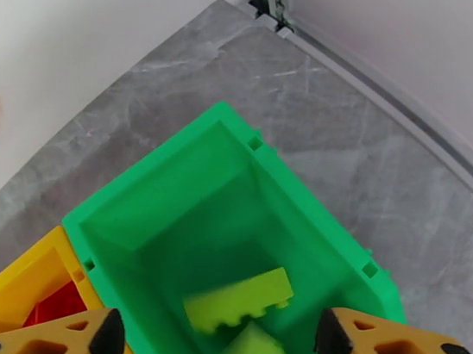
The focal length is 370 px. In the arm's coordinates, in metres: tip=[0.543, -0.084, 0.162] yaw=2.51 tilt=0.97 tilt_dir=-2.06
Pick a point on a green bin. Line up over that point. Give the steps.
Green bin: at (157, 184)
Spot straight below the gripper: (268, 321)
Gap right in the picture ≈ -0.057 m
Gap up in the picture ≈ 0.082 m
Picture right, in the arm's axes = (cos(yaw), sin(yaw)) = (cos(2.51), sin(2.51)) = (-0.807, 0.590)
Picture up, in the arm's axes = (-sin(yaw), cos(yaw)) = (-0.590, -0.807)
Move = gap right · picture right + gap up · picture up = -0.057 · (-0.807, 0.590) + 0.082 · (-0.590, -0.807) = (-0.002, -0.100) m
New position = tip + move = (0.543, -0.084) + (-0.002, -0.100) = (0.541, -0.184) m
Length of the move = √((-0.002)² + (-0.100)²) = 0.100 m
Already lined up (within 0.02 m)? 0.100 ≥ 0.02, so no
